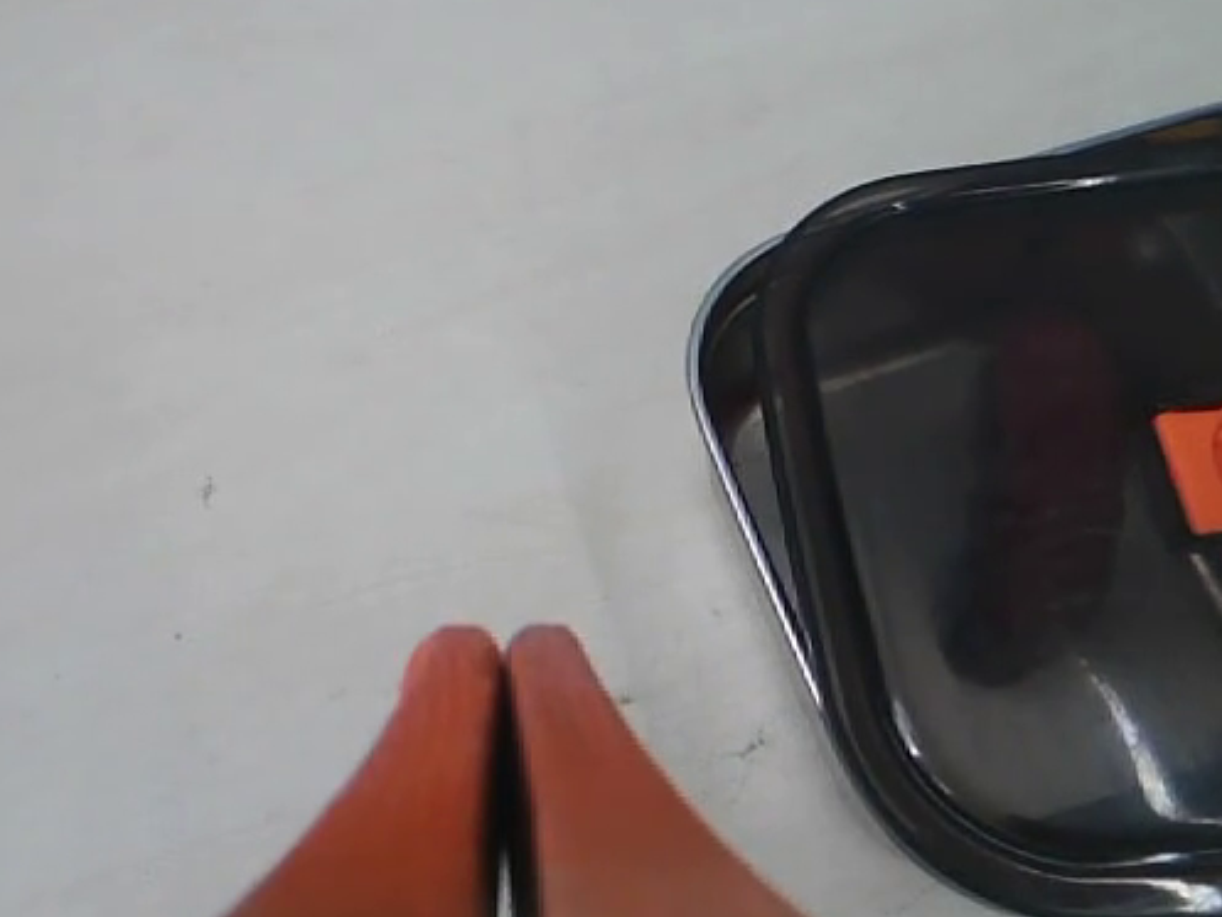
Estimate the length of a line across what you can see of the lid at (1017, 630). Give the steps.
Physical size ≈ 16.2 cm
Opposite edges: (1017, 163), (1017, 908)
Size in pixels = 908 - 163 = 745 px
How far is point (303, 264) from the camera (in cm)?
34.7
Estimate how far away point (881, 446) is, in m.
0.316
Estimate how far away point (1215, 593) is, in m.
0.295
